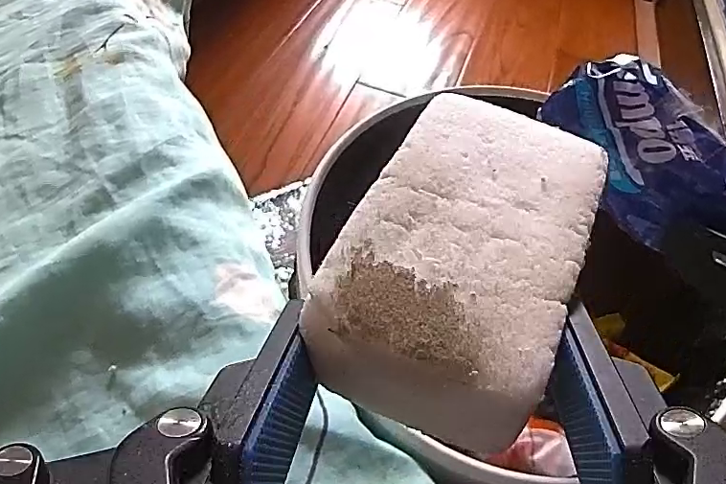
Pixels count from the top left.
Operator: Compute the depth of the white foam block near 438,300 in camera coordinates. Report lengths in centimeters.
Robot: Its depth is about 10.3 centimeters.
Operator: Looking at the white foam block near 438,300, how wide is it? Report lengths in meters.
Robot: Something like 0.045 meters.
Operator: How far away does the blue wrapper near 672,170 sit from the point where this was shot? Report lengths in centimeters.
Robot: Roughly 17.0 centimeters.
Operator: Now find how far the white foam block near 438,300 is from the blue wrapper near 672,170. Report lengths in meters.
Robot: My estimate is 0.101 meters.
